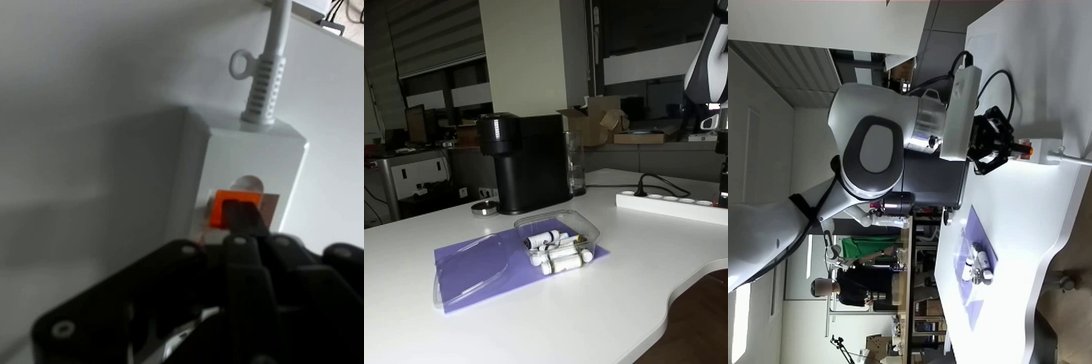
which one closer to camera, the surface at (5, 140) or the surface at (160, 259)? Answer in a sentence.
Comparing the surface at (5, 140) and the surface at (160, 259), the smaller distance from the camera belongs to the surface at (160, 259).
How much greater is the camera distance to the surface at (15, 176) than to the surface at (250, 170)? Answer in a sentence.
Measured from the camera, the surface at (15, 176) sits behind the surface at (250, 170) by 0.028 m.
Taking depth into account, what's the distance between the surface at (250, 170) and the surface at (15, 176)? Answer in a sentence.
The segment joining the surface at (250, 170) and the surface at (15, 176) has a length of 0.119 m.
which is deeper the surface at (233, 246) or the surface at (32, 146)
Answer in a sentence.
Between the surface at (233, 246) and the surface at (32, 146), the one lying at greater depth is the surface at (32, 146).
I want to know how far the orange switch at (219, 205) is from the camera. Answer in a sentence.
The camera sees the orange switch at (219, 205) at a depth of 0.168 m.
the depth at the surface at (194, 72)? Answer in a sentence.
From the viewpoint of this photo, the surface at (194, 72) is 0.182 m away.
